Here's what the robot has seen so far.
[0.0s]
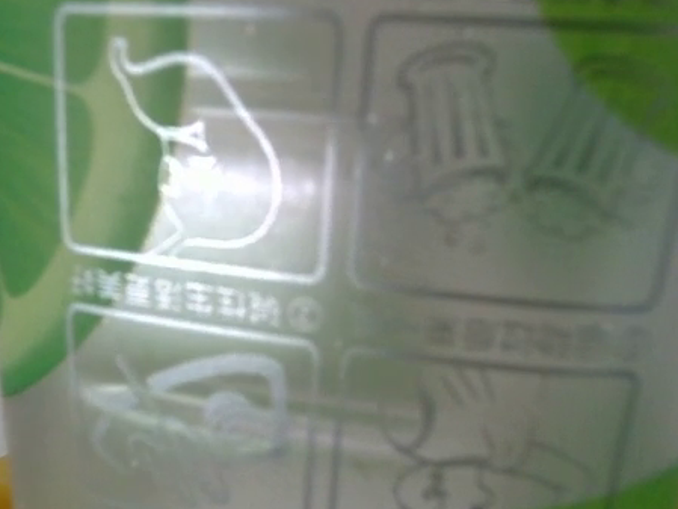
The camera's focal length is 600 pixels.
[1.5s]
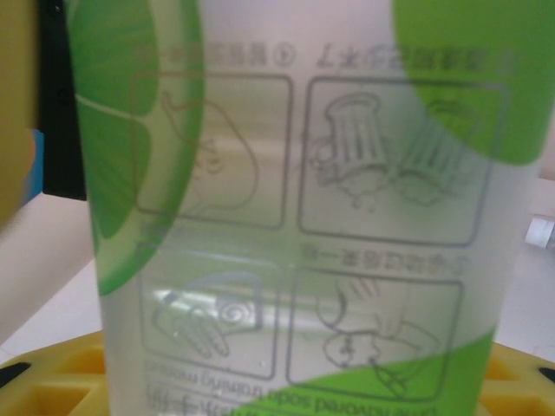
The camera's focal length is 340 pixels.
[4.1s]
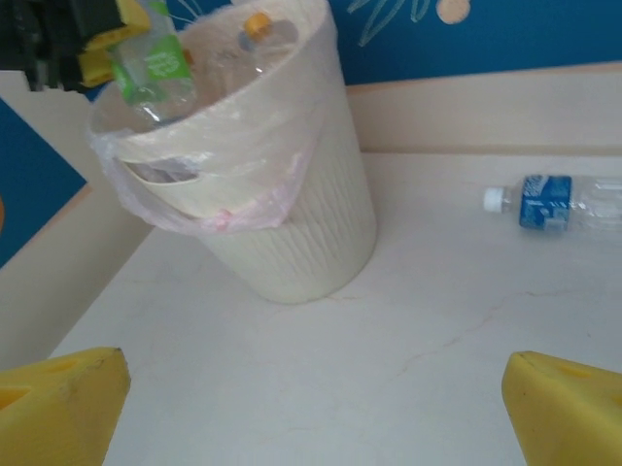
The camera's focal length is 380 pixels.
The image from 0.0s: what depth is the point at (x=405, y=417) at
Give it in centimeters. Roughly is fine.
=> 4 cm
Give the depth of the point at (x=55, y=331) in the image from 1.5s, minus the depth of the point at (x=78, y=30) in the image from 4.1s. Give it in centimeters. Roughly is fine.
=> 24 cm
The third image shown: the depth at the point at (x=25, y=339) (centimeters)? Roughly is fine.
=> 64 cm
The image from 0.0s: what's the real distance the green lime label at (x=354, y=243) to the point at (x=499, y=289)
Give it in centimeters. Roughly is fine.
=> 1 cm
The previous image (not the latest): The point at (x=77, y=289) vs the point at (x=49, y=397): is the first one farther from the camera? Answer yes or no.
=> Yes
